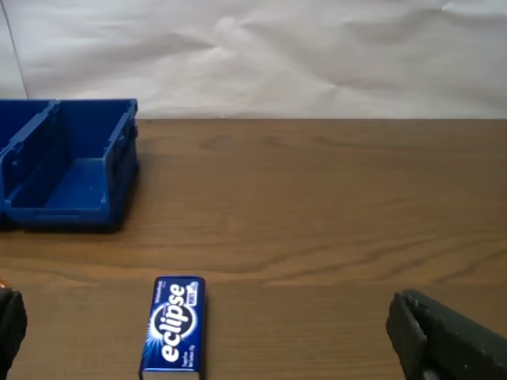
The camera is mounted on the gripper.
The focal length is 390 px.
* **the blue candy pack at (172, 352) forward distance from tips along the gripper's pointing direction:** 86 millimeters.
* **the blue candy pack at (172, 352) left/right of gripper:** Left.
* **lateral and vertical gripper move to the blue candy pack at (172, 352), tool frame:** Left: 26 millimeters and down: 142 millimeters.
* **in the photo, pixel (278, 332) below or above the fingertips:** Below.
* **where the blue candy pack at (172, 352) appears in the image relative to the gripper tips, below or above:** Below.
